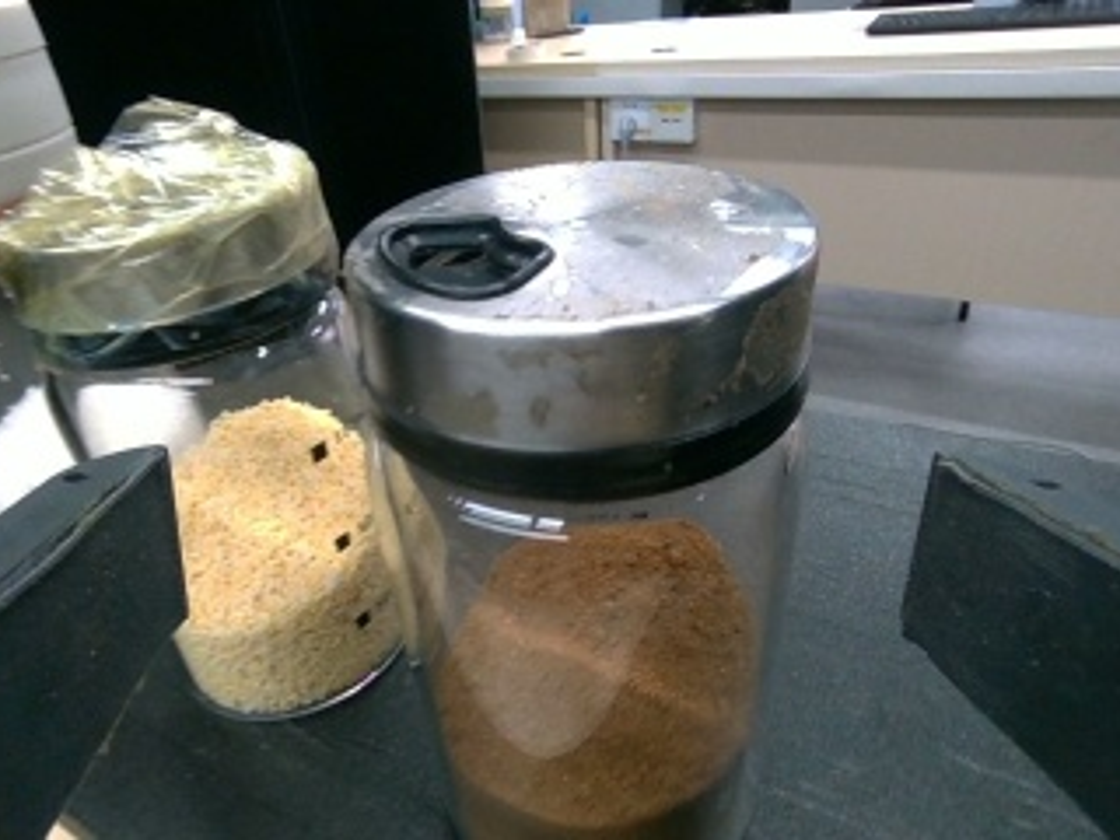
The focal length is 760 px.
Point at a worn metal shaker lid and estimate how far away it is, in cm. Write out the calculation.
Position in the image: (579, 295)
Endpoints: (356, 306), (808, 321)
Apparent size = sqrt((808 - 356)^2 + (321 - 306)^2) = 452 px
Actual size ≈ 4.7 cm
Distance from the camera = focal length * actual size / apparent size = 760 * 4.7 / 452 = 7.9 cm
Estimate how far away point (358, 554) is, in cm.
15.4
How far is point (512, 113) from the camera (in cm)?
167.1
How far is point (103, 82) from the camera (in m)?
1.000
